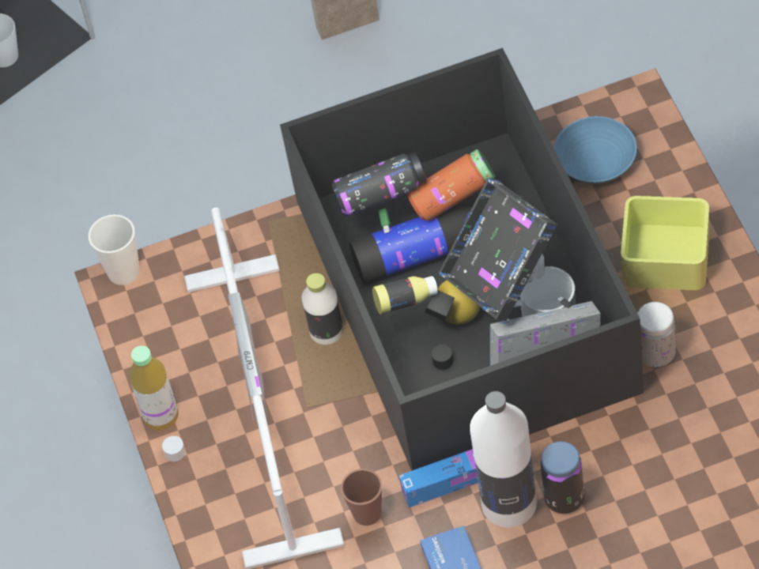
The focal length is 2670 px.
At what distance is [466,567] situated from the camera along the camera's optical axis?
4.17 meters

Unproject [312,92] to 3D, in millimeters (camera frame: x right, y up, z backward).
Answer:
(-146, 421, -5841)

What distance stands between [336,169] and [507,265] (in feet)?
1.53

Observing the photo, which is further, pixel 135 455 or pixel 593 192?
pixel 135 455

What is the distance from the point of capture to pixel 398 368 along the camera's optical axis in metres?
4.43

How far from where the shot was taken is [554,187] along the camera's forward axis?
442.9 cm

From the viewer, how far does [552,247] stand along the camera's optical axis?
14.868ft

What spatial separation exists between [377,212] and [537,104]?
1220 mm

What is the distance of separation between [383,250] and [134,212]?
1.34 meters

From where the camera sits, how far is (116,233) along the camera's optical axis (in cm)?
456.4

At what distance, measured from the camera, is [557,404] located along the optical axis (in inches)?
168.77

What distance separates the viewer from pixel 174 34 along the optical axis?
5977 mm

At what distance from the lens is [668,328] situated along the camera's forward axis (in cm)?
429.7

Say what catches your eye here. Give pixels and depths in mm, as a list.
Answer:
- jar [562, 477]: 4146 mm
- bottle [322, 310]: 4390 mm

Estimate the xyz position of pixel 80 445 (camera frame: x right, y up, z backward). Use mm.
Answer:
(-603, -324, -5385)

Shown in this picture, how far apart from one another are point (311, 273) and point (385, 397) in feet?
1.11

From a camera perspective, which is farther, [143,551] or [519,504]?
[143,551]

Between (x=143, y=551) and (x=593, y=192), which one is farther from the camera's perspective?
(x=143, y=551)
